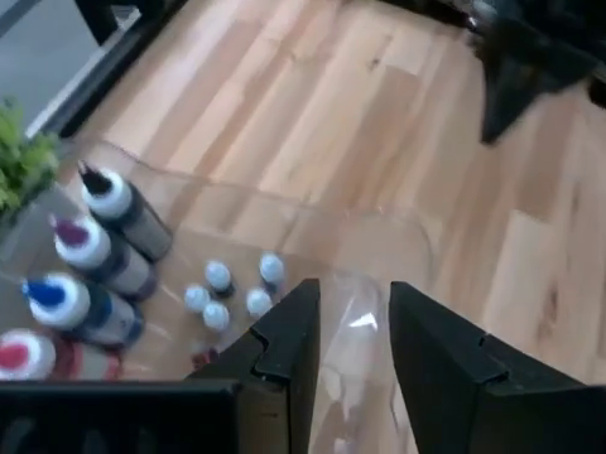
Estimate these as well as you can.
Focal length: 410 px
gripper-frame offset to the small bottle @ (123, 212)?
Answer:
left: 14.5 cm, down: 2.6 cm, forward: 16.3 cm
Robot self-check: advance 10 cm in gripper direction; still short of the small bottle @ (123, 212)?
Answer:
yes
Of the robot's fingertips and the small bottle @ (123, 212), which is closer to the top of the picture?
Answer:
the small bottle @ (123, 212)
